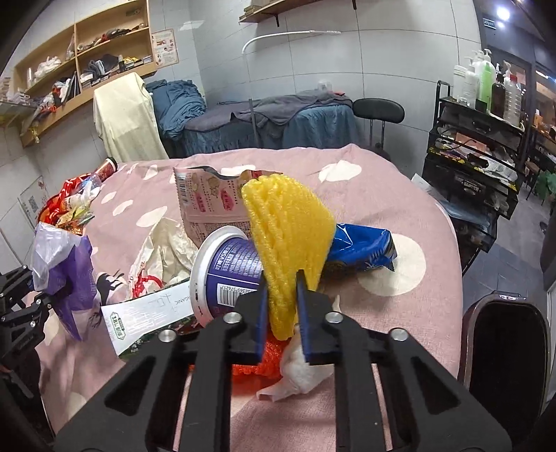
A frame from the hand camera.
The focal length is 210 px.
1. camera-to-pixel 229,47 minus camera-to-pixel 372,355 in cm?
Roughly 152.9 cm.
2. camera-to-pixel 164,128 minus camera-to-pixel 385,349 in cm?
Roughly 150.1 cm.
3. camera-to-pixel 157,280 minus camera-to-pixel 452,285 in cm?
Roughly 3.7 cm.
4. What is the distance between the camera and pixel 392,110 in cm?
Estimated at 90.9 cm.
